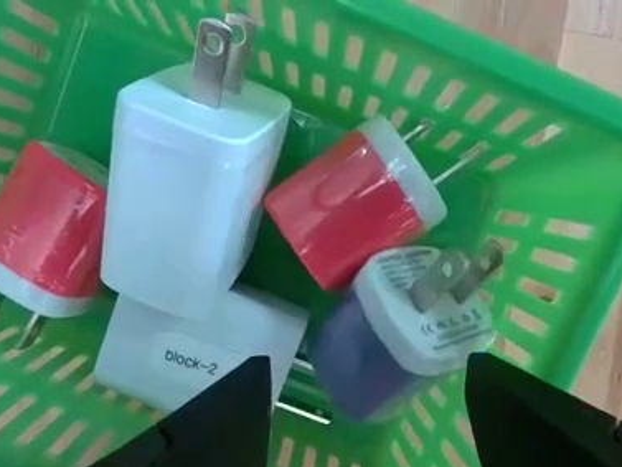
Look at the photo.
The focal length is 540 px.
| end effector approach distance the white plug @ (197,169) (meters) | 0.013 |
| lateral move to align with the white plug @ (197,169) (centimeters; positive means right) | -3.7 |
